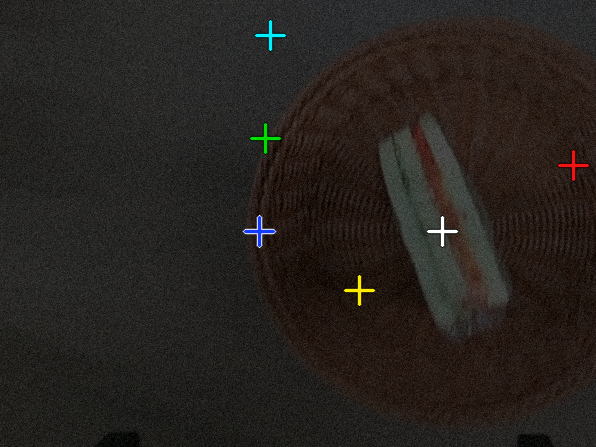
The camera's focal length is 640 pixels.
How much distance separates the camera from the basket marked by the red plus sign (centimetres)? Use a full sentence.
Judging by eye, the basket marked by the red plus sign is 44.6 centimeters from the camera.
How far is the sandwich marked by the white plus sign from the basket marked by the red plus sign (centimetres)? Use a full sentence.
A string stretched from the sandwich marked by the white plus sign to the basket marked by the red plus sign would measure 13.4 centimeters.
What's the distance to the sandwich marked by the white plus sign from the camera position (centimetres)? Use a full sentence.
The estimated depth of the sandwich marked by the white plus sign from the camera is 38.9 centimeters.
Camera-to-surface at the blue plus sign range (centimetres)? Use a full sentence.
Looking through the camera, the surface at the blue plus sign is about 45.8 centimeters away.
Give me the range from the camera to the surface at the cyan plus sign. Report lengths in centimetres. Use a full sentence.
Looking through the camera, the surface at the cyan plus sign is about 47.7 centimeters away.
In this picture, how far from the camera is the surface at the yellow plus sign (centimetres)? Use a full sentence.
Measured from the camera, the surface at the yellow plus sign is 49.7 centimeters away.
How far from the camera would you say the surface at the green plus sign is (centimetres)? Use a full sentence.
The z-distance from the camera to the surface at the green plus sign is 49.5 centimeters.
